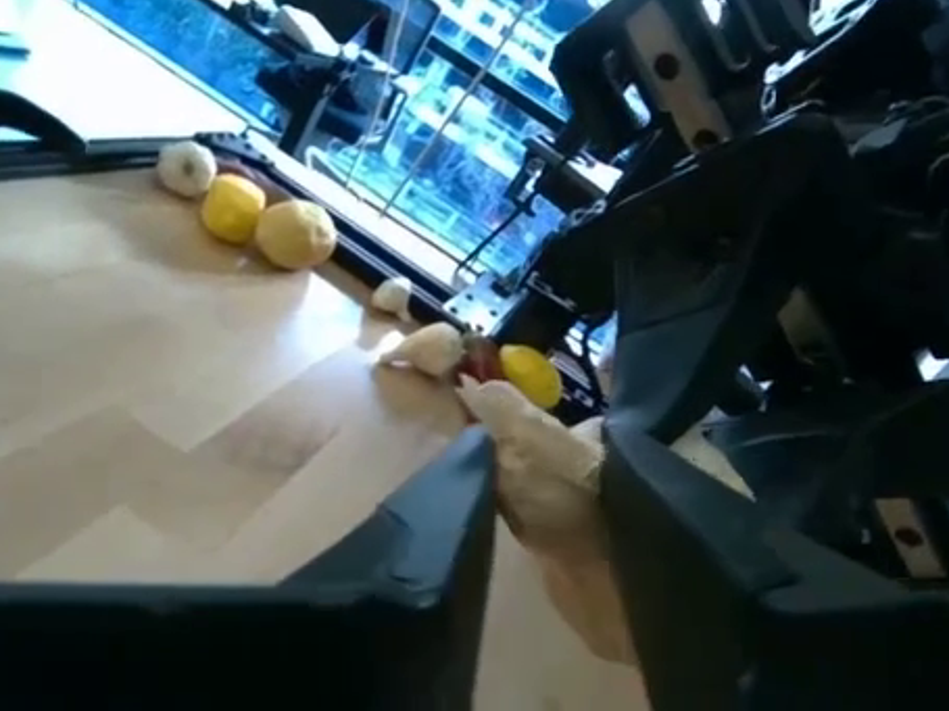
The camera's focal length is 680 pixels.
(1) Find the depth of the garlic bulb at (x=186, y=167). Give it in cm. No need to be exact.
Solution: That's 56 cm.
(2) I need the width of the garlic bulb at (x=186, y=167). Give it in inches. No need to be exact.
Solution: I'd say 2 in.
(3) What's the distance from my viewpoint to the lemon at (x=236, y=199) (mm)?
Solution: It's about 548 mm away.
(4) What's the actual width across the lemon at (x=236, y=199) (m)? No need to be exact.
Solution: Best guess: 0.04 m.
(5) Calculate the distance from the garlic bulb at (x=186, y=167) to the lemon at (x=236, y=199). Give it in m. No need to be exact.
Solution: It comes to 0.06 m.
